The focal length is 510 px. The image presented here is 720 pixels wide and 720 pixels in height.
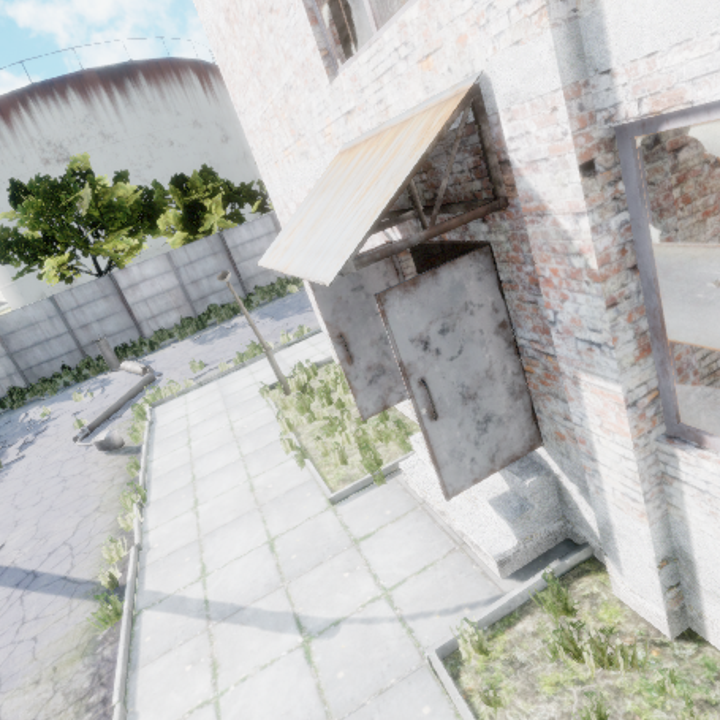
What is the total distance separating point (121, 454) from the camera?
12.5 meters

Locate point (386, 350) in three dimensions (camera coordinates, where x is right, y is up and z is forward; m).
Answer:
(0.37, 0.15, 6.96)

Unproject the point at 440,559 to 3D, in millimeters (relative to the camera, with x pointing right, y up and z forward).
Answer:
(936, -2302, 5980)

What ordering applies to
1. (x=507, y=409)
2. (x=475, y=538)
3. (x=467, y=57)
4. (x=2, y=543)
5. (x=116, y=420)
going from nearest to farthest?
(x=467, y=57) → (x=507, y=409) → (x=475, y=538) → (x=2, y=543) → (x=116, y=420)

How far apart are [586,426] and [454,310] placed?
4.72 ft

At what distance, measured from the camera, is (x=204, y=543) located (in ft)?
25.9

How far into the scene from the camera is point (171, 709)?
5.38m

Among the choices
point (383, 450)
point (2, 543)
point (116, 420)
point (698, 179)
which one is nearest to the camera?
point (698, 179)

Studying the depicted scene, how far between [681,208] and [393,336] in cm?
258

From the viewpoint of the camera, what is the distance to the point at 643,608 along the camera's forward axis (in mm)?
4504

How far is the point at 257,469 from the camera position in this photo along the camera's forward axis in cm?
948

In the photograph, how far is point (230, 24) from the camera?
8729 millimetres

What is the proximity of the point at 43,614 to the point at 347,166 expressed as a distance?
25.5 ft

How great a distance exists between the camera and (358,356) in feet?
22.4

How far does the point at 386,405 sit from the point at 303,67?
4717 mm

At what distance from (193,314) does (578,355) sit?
25.8 meters

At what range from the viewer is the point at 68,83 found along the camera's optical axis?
7315cm

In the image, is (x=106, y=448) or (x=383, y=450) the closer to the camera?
(x=383, y=450)

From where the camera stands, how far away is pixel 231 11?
27.3 feet

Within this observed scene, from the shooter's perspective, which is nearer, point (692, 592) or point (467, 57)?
point (467, 57)

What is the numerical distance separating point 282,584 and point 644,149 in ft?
19.7

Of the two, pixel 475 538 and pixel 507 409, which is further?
pixel 475 538

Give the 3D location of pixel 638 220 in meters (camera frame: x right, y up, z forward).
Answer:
(1.74, 0.88, 3.15)
